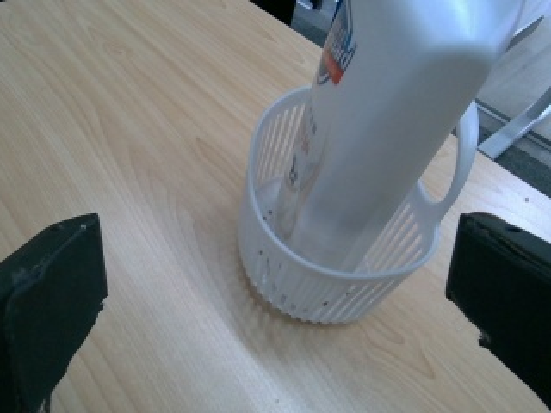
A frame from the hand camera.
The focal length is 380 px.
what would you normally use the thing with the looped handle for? holding or carrying small items
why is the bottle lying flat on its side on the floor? it isn't, it's standing in a basket
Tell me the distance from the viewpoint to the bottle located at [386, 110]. Roughly 12.5 cm.
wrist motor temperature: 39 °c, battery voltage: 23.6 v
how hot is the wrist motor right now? the wrist motor is at 39 °c.
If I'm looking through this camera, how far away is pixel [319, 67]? Roughly 16.2 cm.
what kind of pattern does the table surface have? light wood grain
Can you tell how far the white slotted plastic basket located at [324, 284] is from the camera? Roughly 18.2 cm.
